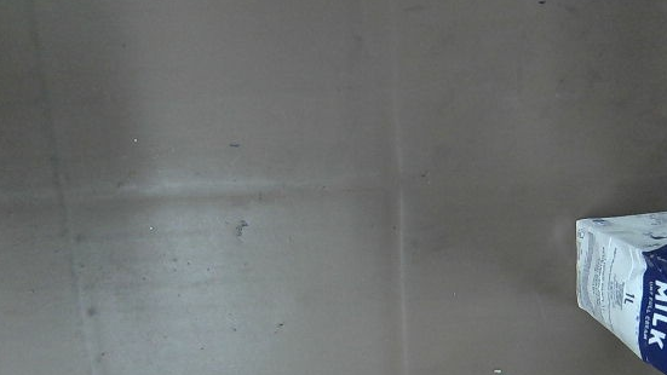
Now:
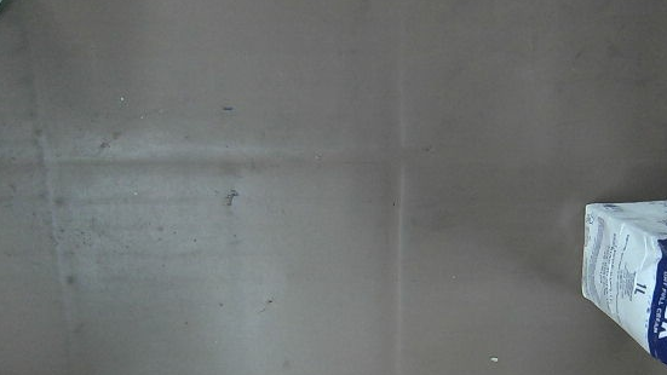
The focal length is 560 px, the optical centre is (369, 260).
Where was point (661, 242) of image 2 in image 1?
[645, 254]
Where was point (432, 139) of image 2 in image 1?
[428, 165]
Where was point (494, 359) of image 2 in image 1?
[498, 371]
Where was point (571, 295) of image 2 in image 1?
[568, 307]
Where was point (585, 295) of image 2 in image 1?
[580, 306]
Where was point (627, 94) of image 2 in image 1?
[609, 116]
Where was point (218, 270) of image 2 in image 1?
[230, 297]
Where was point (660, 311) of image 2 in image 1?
[648, 318]
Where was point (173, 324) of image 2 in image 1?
[189, 350]
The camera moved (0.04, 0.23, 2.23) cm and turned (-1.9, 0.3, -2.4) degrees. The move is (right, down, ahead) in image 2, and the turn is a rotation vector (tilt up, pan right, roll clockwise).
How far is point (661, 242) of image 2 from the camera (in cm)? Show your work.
Match in image 1: (645, 254)
Lens distortion: small
Corrected for the turn = (645, 254) rotated by (1.9, -0.3, 2.4) degrees = (642, 247)
Parallax in x = 642 - 661 = -19 px
Pixels from centre = 642 - 369 = 273 px
Depth = (focal length · move right - pixels from centre · move ahead) / parallax = (560 · 0.04 - 273 · 2.23) / (-19) = (22.4 - 608.79) / (-19) = -586.39 / (-19) = 30.9 cm
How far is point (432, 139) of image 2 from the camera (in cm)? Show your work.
Match in image 1: (428, 165)
Lens distortion: small
Corrected for the turn = (428, 165) rotated by (1.9, -0.3, 2.4) degrees = (430, 148)
Parallax in y = 148 - 139 = 9 px, too small to triangulate
Estimated depth ≈ 39.2 cm
